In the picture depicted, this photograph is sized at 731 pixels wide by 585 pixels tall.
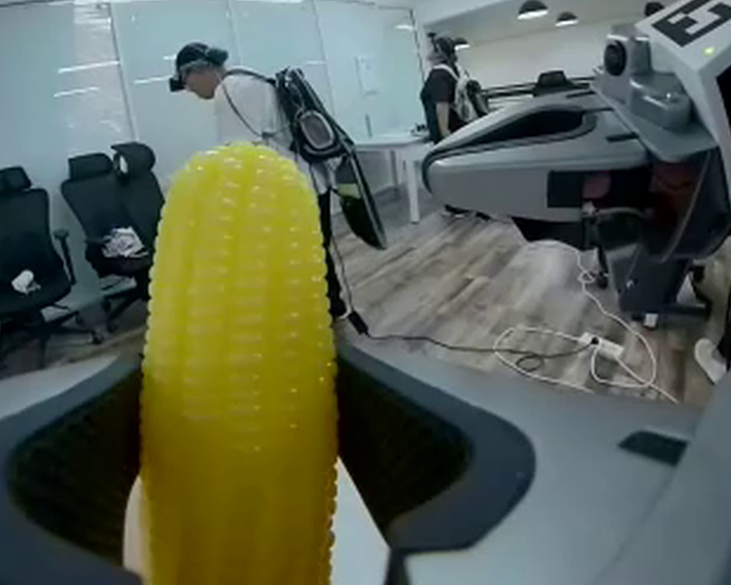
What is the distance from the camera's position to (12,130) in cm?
134.6

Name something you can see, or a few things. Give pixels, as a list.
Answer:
- corn (236,385)

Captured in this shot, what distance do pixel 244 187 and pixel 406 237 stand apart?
3004 millimetres

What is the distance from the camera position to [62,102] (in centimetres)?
153.7

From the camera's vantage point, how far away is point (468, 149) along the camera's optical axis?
0.177 m

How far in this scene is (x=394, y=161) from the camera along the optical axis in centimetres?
430.8

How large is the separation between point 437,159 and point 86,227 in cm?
239.5

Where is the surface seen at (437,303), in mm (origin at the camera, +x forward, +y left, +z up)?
(2154, -401, -63)

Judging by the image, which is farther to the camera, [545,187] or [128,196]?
[128,196]

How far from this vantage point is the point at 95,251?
183.5 centimetres

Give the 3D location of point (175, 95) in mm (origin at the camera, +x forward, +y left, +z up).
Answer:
(2159, 1386, 1484)

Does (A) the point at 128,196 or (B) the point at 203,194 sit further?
(A) the point at 128,196

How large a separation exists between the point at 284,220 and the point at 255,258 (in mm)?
15

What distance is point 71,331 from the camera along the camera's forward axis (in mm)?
1783

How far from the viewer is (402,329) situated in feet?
6.439

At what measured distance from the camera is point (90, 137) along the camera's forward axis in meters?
1.782

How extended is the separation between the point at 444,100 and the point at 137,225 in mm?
2506

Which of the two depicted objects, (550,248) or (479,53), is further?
(479,53)
